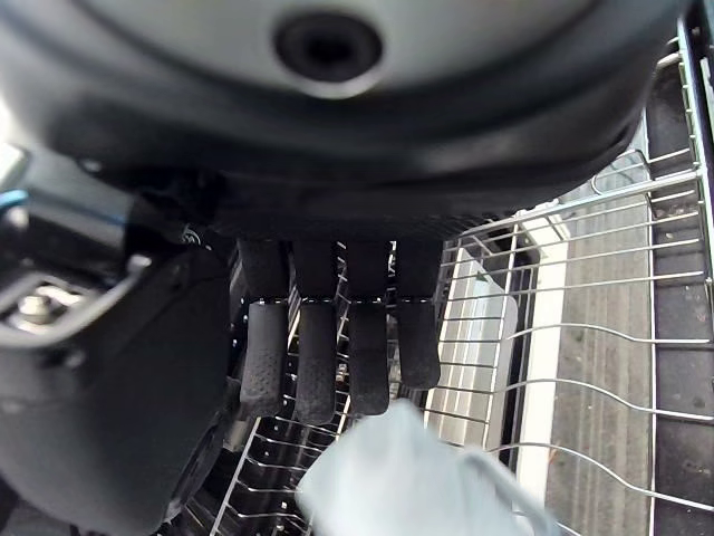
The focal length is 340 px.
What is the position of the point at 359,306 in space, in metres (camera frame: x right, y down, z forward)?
(0.002, 0.010, 0.136)

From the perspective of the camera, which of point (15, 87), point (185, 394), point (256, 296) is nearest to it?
point (15, 87)

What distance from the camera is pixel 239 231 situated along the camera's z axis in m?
0.081

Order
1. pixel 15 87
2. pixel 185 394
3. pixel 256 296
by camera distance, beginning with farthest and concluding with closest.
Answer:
pixel 256 296
pixel 185 394
pixel 15 87

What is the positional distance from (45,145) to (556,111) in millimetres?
77

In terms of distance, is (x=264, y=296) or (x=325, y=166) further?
(x=264, y=296)

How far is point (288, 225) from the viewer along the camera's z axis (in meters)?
0.080

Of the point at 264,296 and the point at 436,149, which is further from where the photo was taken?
the point at 264,296

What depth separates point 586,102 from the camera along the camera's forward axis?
4.9cm

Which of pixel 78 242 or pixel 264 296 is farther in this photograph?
pixel 264 296

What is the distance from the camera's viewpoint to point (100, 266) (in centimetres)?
5.3

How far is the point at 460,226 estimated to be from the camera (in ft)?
0.265

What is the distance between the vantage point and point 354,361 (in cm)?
12.9

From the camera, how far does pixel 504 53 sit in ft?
0.138

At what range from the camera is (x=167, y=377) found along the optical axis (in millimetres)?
63

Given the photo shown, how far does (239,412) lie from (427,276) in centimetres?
8.6

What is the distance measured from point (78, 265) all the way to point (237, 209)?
0.028m

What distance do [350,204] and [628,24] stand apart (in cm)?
4.7

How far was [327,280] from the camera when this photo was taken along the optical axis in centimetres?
13.5

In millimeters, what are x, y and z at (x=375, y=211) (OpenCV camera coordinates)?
(4, -14, 69)

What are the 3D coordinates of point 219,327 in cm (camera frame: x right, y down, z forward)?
(-3.2, 1.1, 7.7)

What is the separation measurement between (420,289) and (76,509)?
0.367 ft

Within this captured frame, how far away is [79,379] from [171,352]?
0.017 m
